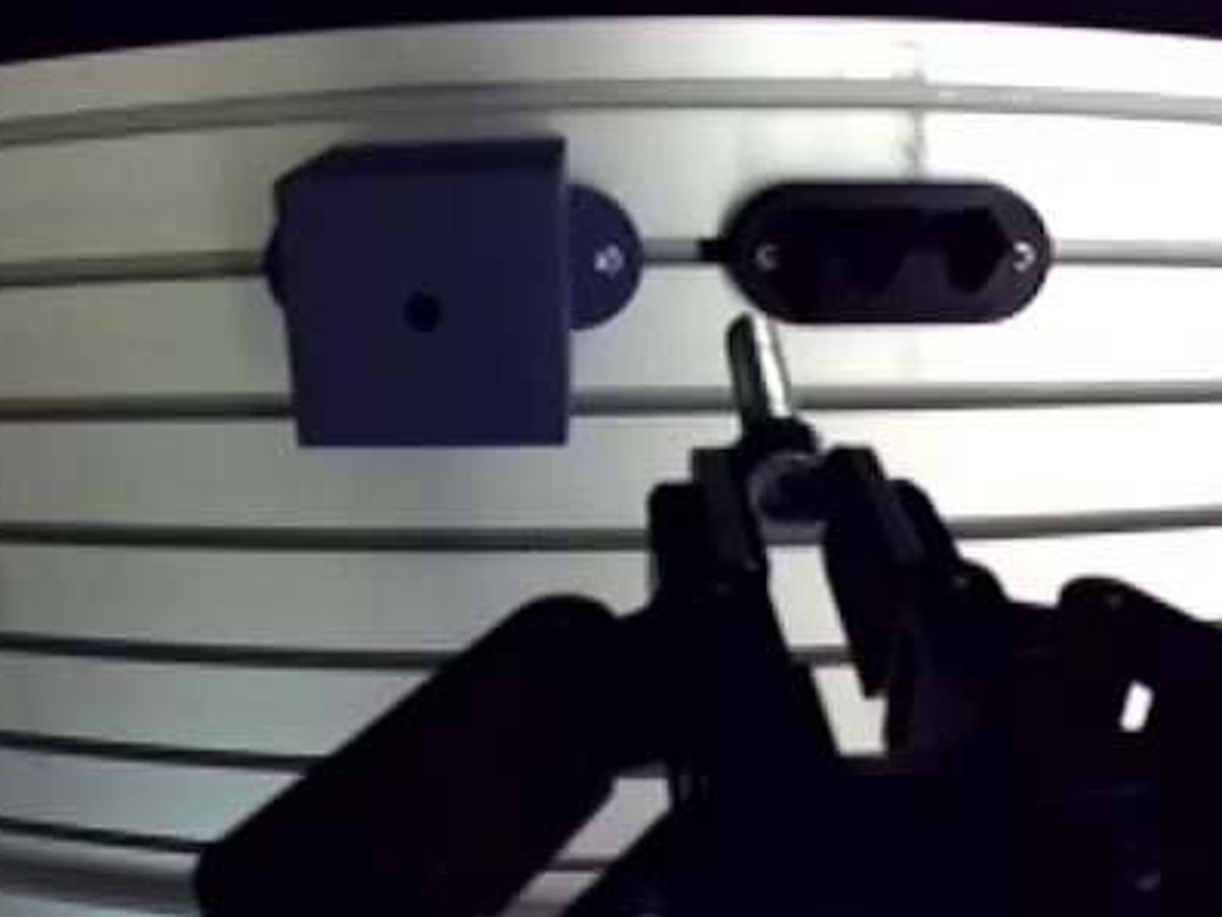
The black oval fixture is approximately 44 mm in width.
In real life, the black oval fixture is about 112 mm long.
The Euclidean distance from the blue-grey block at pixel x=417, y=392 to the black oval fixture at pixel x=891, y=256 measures 149 mm.
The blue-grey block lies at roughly 313 mm from the camera.
